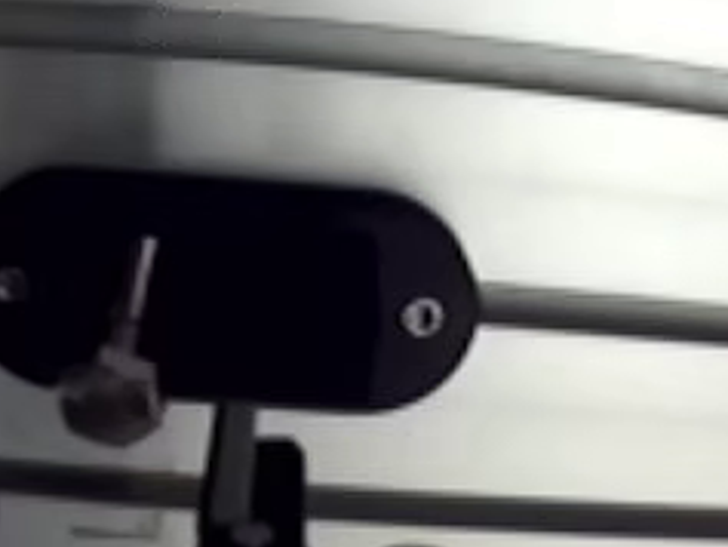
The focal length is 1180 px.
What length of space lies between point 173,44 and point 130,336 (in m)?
0.063

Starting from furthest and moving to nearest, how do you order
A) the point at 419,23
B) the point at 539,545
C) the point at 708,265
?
the point at 539,545 → the point at 708,265 → the point at 419,23

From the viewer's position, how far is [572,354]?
0.821 ft

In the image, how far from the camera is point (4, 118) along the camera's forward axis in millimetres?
225

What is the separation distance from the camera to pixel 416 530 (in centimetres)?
26.3

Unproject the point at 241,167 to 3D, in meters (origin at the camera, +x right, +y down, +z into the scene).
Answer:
(-0.024, -0.021, 0.232)

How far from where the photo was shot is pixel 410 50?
9.12 inches

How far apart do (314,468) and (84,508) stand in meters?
0.053

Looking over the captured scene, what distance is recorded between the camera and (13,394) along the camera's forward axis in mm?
246

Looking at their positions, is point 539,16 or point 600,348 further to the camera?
point 600,348

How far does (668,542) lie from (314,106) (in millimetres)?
132

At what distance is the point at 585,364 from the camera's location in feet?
0.824

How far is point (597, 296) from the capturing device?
0.251 m

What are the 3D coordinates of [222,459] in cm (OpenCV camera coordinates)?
(-1.9, 2.5, 15.4)

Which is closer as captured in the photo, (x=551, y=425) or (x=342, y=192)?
(x=342, y=192)

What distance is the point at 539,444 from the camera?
0.257 metres

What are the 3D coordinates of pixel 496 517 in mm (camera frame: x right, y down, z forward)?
(31, 56, 268)

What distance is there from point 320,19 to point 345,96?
1.6 cm

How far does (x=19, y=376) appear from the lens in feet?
0.762

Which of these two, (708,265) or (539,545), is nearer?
(708,265)

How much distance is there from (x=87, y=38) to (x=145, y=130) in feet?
0.073

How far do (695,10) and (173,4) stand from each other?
10.3 centimetres

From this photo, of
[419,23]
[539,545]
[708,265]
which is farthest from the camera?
[539,545]
